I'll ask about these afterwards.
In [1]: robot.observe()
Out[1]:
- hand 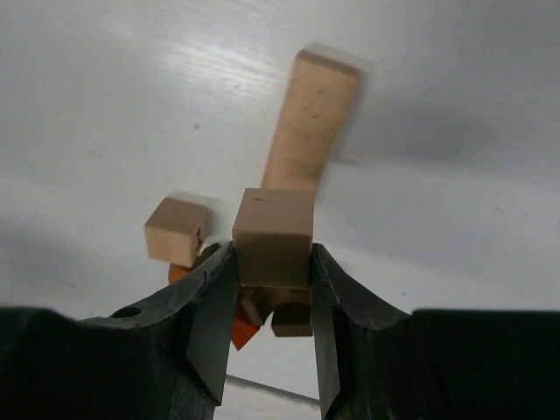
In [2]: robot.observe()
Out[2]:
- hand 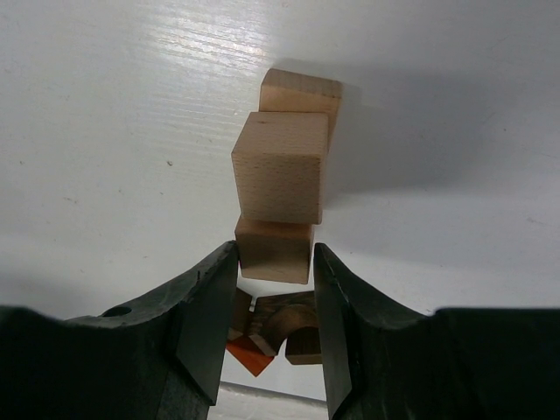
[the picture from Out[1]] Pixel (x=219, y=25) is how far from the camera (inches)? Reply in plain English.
Pixel (x=219, y=25) sits about 6.4 inches away.
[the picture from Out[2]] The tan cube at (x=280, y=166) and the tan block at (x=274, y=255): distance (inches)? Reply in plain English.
My estimate is 1.7 inches.
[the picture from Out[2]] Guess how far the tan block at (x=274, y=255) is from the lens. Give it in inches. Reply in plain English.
Somewhere near 5.4 inches.
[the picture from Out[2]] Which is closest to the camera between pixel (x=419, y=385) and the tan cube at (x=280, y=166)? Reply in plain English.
It's pixel (x=419, y=385).
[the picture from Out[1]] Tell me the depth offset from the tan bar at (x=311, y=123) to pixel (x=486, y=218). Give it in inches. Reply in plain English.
Pixel (x=486, y=218) is farther by 1.3 inches.
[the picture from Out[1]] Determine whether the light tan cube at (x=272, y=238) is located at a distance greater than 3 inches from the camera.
Yes
